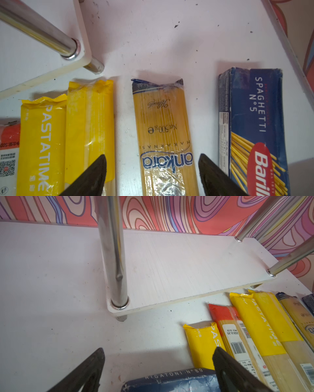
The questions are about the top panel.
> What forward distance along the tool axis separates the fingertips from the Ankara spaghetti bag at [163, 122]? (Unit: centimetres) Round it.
roughly 8cm
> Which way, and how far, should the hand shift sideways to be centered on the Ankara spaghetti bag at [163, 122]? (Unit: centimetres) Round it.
right by 2cm
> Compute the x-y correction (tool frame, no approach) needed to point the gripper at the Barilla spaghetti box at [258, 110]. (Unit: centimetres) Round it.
right by 14cm; up by 1cm
